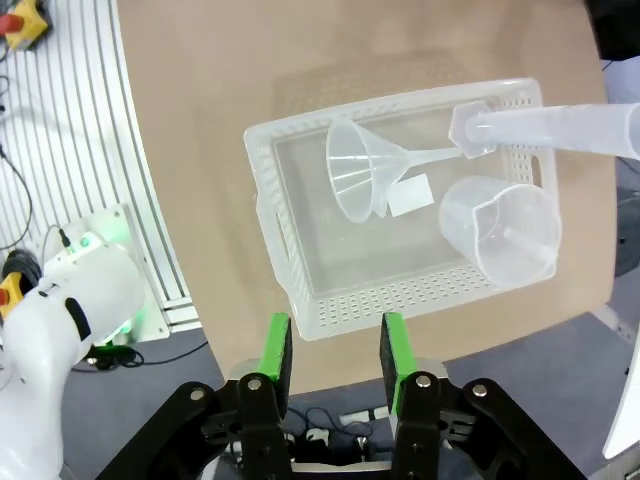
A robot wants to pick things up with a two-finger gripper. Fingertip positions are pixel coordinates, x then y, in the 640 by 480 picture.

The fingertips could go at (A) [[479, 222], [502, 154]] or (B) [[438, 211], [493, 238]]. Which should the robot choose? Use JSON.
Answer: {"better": "B", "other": "blocked"}

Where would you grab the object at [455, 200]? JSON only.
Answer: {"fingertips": [[437, 210], [493, 236]]}

